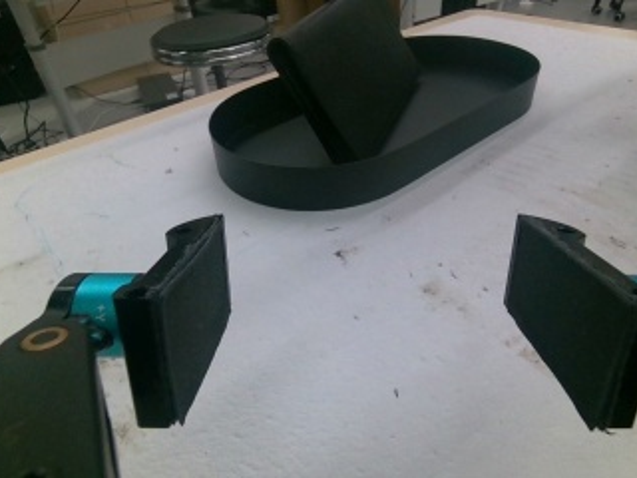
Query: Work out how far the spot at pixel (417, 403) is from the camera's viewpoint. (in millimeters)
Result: about 160 mm
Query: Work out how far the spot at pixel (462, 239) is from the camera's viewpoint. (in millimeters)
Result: about 229 mm
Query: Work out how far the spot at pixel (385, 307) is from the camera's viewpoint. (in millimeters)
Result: about 197 mm
